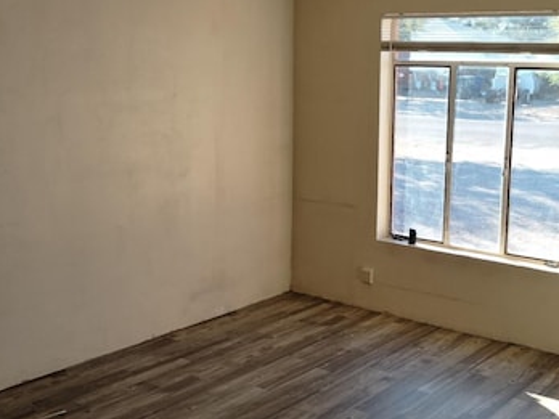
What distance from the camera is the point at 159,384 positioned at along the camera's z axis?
4.04m

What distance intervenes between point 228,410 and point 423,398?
0.97 m

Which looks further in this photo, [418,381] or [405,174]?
[405,174]

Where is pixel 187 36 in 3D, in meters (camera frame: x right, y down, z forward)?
(-0.55, -1.04, 4.60)

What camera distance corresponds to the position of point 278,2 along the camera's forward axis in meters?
5.14

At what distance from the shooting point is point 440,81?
470cm

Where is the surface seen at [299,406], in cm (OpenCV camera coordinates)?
(10, 97, 373)

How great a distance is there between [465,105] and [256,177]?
1.50 metres

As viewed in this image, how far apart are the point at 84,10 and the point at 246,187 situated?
162 cm

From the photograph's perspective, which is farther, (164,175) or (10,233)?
(164,175)

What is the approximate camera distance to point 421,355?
4355 millimetres

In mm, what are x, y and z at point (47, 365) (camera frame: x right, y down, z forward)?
(-1221, 824, 4160)

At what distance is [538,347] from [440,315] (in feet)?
2.20

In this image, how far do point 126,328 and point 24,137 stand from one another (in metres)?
1.29

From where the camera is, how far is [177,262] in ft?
15.6

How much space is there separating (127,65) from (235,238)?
1402 millimetres

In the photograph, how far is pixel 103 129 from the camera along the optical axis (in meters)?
4.25

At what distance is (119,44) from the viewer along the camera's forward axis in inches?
168

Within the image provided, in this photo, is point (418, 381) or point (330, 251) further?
point (330, 251)

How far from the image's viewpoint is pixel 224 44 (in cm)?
483

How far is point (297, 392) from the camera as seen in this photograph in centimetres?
390
